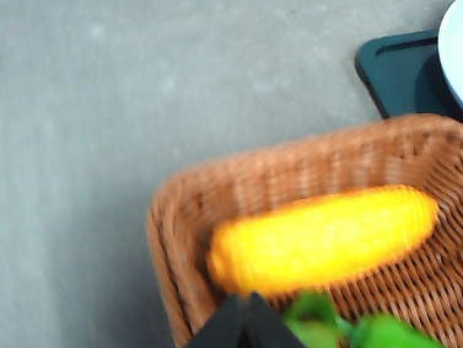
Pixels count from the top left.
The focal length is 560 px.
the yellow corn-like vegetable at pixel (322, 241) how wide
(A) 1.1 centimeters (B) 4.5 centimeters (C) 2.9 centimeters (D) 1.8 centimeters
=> (B)
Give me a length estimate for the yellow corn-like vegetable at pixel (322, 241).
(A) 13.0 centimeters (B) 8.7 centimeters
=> (A)
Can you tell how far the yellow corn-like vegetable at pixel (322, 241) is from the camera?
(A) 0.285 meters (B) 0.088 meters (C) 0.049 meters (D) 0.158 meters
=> (A)
